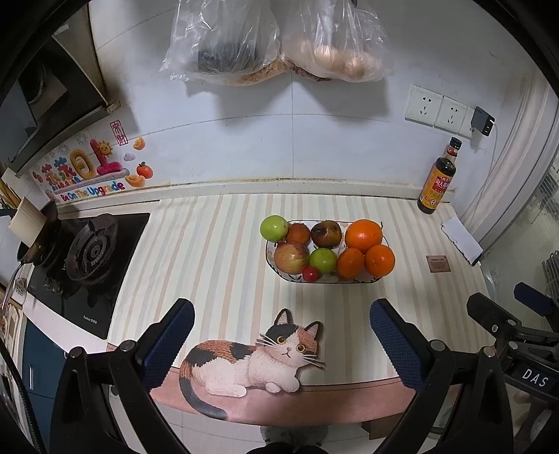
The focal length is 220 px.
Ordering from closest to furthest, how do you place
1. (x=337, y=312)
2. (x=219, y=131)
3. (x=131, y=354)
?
(x=131, y=354)
(x=337, y=312)
(x=219, y=131)

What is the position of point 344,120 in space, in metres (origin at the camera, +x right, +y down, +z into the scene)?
(0.143, -0.261, 0.414)

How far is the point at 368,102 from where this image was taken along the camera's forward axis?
367 mm

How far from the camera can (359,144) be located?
18.19 inches

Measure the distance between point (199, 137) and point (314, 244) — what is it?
15.03 inches

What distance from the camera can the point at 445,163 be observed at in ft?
1.330

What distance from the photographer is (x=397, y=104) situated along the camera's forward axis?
358 millimetres

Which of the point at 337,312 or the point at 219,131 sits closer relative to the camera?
the point at 337,312

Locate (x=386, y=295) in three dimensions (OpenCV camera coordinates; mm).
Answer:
(225, 124, 403)

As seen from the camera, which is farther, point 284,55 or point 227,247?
point 227,247

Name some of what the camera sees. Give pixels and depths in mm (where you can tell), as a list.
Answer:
- green apple (273, 227): 427 mm
- counter (217, 251): 489 mm
- whole cat sticker (252, 359): 345 mm
- stove (91, 244)

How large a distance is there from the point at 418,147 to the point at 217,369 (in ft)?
2.244

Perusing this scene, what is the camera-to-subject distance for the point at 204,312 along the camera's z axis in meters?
0.402

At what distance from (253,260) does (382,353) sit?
33.6cm

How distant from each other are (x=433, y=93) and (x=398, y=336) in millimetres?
520

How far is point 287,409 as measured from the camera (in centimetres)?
28.5

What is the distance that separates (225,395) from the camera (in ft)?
0.991

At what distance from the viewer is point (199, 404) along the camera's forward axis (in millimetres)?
287
